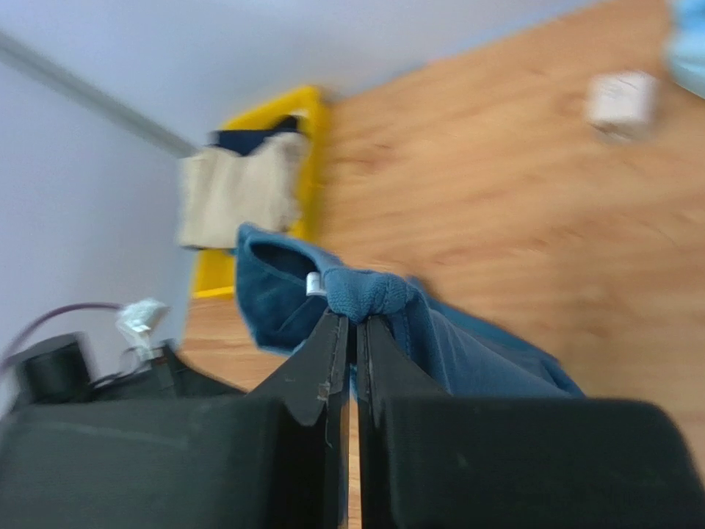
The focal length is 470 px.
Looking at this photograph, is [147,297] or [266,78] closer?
[266,78]

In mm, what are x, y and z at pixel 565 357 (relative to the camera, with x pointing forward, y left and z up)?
(524, -238, -104)

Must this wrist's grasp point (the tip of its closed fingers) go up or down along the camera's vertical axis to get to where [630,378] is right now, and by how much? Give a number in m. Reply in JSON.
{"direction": "down", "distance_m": 0.100}

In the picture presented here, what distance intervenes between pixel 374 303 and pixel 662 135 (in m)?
0.550

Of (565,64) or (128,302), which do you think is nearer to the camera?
(565,64)

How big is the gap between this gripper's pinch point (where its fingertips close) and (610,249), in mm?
481

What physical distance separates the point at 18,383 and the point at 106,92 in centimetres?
66.1

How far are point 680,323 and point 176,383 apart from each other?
1.745 feet

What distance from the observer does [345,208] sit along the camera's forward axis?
0.790 meters

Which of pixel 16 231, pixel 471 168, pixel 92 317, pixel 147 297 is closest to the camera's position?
pixel 471 168

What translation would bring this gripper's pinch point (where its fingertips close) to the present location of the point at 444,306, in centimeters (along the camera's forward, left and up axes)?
(47.4, -12.1, -3.9)

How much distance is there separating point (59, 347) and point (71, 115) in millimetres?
601

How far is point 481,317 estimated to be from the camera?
0.596 metres

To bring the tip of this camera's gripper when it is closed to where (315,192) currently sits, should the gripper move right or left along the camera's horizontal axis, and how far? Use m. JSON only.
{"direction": "left", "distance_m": 0.064}

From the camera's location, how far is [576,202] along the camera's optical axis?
1.865 feet

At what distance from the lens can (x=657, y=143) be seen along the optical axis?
53.3 cm

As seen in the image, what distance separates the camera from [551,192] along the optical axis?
0.590m

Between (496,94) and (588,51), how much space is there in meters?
0.127

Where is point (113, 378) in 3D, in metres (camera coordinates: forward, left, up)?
(0.562, 0.284, -0.136)

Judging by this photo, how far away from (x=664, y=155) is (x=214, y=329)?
752mm

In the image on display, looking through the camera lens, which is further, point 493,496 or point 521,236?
point 521,236

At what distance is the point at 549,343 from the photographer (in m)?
0.539

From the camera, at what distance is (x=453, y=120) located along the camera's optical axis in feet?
2.343

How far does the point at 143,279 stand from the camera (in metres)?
0.960

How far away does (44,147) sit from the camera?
0.853 metres

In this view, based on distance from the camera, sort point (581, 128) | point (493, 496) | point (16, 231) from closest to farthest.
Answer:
point (493, 496) < point (581, 128) < point (16, 231)

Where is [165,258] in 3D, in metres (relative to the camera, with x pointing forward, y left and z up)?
(1.003, 0.395, 0.012)
